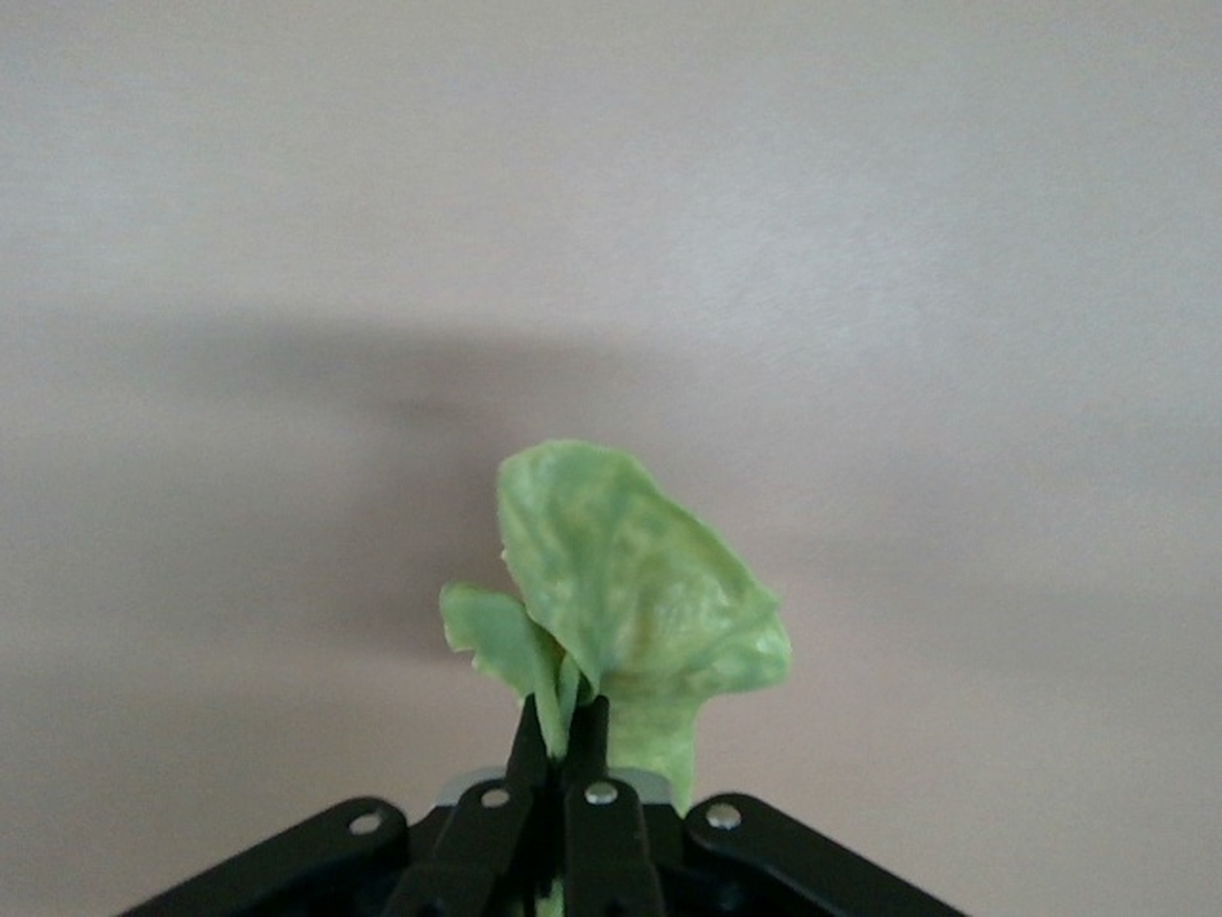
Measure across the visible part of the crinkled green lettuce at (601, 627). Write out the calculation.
True span ≈ 4.8 cm
Edges: (537, 698), (700, 521)
Apparent span = √((700 − 537)² + (698 − 521)²) = 241 px
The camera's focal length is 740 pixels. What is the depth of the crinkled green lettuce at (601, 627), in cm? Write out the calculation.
Depth = focal length × true span ÷ apparent span = 740 × 4.8 ÷ 241 = 14.7 cm
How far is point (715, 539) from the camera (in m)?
0.152
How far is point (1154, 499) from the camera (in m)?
0.306
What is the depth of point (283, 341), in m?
0.300
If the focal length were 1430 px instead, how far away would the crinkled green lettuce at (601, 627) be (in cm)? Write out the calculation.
Depth = focal length × true span ÷ apparent span = 1430 × 4.8 ÷ 241 = 28.5 cm
